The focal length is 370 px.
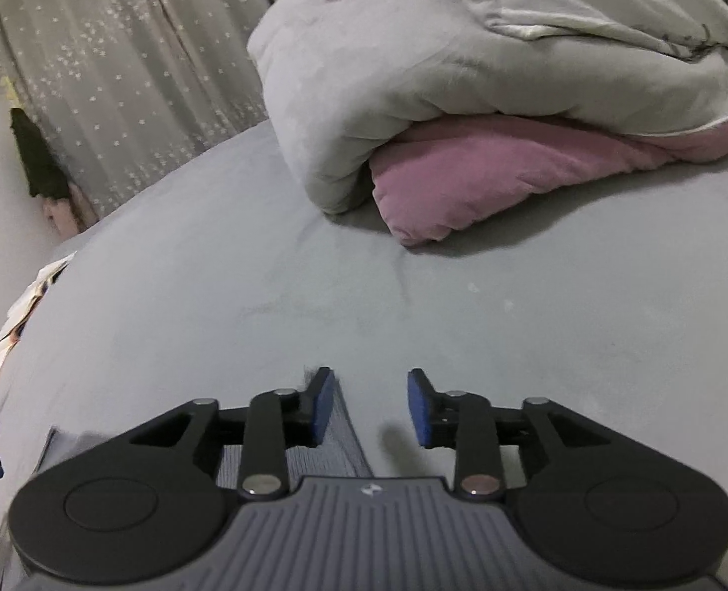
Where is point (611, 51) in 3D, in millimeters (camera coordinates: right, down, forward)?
(179, -178, 183)

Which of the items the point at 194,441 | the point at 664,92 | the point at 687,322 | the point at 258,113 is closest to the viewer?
the point at 194,441

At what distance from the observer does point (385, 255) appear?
1.003 feet

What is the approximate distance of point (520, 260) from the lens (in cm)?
23.7

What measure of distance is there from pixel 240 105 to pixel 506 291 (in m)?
2.111

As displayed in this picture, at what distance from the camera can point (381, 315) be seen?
0.257 m

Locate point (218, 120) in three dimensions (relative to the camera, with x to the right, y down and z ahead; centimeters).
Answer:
(-84.7, -101.1, 187.1)

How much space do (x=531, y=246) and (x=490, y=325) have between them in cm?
7.4

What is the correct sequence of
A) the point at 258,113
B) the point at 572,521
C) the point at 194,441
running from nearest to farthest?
the point at 572,521, the point at 194,441, the point at 258,113

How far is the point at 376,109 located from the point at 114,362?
38.6 centimetres

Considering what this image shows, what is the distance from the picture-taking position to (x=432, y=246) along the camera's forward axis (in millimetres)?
287

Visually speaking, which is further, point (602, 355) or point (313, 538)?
point (602, 355)

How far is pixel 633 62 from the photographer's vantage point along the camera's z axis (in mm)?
182

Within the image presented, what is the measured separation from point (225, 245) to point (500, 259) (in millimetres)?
346

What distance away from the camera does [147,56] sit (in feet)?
5.064

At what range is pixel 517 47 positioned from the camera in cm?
19.2

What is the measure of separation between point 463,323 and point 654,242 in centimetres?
14.8

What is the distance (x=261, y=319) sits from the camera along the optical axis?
1.009 feet

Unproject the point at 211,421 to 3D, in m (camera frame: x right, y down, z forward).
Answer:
(-0.037, 0.031, 0.082)

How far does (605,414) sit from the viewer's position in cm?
14.4

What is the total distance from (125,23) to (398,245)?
234.3 cm

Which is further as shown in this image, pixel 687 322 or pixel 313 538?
pixel 687 322

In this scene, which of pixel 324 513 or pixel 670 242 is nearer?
pixel 324 513
